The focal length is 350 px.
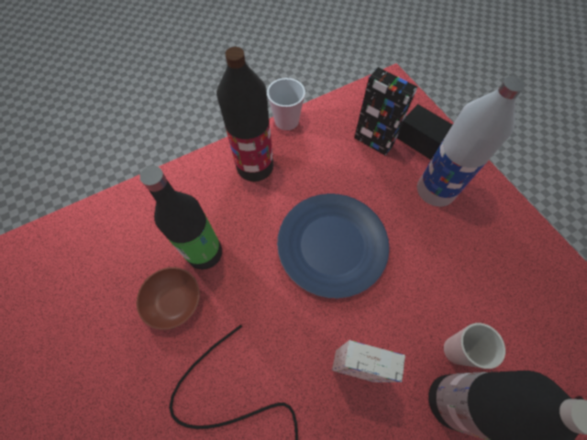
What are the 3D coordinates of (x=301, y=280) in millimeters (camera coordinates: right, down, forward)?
(15, 119, 693)

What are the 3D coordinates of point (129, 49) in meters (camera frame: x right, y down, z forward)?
(-0.992, -1.031, 2.119)

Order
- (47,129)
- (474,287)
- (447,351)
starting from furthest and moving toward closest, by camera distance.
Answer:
(47,129) > (474,287) > (447,351)

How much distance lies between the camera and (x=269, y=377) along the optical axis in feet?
2.08

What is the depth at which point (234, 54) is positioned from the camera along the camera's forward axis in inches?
21.33

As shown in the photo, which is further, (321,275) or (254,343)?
(321,275)

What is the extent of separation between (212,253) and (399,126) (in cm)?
47.6

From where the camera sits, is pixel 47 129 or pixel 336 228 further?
pixel 47 129

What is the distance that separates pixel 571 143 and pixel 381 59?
111.3 cm

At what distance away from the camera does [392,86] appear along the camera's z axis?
0.68m

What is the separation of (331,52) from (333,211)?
167.1cm

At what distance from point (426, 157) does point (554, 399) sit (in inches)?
22.72

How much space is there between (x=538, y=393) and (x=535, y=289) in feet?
1.28

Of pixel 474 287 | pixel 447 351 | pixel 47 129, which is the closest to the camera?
pixel 447 351

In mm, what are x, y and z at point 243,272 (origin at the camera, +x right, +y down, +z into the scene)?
(-102, 108, 715)

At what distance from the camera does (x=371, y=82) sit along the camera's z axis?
692 millimetres

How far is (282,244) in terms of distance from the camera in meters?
0.72

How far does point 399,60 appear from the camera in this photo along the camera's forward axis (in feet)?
6.81

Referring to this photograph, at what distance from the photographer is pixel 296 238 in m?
0.74

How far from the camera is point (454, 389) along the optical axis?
528mm

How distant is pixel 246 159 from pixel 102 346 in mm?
453

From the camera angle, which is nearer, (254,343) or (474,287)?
(254,343)

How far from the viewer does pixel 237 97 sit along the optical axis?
1.911 ft
